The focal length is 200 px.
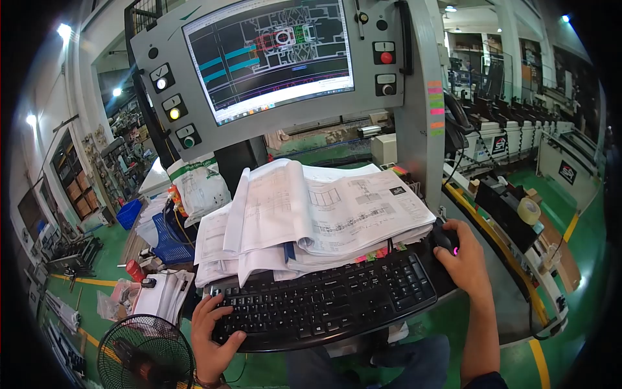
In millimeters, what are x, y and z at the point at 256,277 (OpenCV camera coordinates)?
(-124, 169, 380)

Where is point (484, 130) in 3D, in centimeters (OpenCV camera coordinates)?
(208.7, -81.6, 170.6)

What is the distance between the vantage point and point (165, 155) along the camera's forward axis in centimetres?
66.0

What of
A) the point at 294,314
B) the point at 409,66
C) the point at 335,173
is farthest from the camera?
the point at 335,173

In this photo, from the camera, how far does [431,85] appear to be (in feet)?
1.149

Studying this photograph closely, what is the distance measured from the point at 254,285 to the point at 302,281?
9.9 centimetres

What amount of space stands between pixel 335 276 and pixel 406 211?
0.645ft

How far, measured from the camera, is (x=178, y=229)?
0.806 metres

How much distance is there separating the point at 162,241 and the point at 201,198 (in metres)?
0.461

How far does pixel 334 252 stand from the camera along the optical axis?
0.344m

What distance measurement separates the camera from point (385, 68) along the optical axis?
0.390m

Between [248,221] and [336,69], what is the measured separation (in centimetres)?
39.3

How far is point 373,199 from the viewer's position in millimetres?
430

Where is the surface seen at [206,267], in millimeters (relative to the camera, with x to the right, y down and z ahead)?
(-267, 173, 410)

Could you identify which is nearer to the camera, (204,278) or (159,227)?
(204,278)

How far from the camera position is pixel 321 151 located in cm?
391.0

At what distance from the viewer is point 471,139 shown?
1746 mm

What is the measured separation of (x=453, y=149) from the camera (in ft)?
1.467

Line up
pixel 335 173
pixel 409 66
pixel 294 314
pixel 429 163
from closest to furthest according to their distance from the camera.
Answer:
pixel 294 314, pixel 409 66, pixel 429 163, pixel 335 173

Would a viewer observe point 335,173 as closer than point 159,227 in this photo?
Yes

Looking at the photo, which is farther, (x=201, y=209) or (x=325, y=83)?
(x=201, y=209)

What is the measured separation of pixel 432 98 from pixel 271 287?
1.759 ft

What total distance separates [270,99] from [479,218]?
4.203ft
